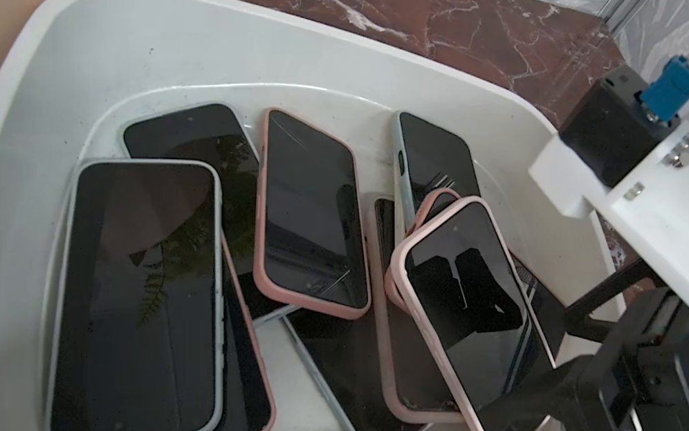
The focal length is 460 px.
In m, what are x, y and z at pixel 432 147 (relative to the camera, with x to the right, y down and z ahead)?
(0.070, -0.048, 0.364)

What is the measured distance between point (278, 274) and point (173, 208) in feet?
0.23

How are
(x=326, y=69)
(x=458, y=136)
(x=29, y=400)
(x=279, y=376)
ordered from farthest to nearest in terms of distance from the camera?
(x=458, y=136)
(x=326, y=69)
(x=279, y=376)
(x=29, y=400)

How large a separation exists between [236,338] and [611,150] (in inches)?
7.94

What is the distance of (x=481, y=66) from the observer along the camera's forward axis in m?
0.53

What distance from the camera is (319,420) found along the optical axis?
27.3 centimetres

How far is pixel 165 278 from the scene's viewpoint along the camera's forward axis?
0.878 feet

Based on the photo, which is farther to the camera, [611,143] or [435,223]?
[435,223]

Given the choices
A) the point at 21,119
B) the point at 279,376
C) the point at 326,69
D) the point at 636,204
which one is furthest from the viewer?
the point at 326,69

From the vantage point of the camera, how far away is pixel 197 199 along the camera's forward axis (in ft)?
0.96

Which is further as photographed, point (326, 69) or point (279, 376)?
point (326, 69)

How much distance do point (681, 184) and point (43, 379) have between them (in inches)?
11.31

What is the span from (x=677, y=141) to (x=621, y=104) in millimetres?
25

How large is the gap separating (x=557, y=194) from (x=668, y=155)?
0.135 ft

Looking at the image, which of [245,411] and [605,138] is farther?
[245,411]

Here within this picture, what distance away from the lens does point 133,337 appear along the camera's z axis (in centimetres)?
24.9

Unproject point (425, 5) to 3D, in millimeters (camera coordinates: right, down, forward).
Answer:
(95, -214, 547)

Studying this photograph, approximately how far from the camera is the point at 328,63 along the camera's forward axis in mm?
352

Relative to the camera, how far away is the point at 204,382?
243mm

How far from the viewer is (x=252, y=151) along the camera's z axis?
13.27 inches

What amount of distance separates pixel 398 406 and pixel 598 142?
168 mm

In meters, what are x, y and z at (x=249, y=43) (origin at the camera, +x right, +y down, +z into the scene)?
(-0.057, -0.102, 0.337)

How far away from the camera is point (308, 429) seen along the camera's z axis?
0.27 meters
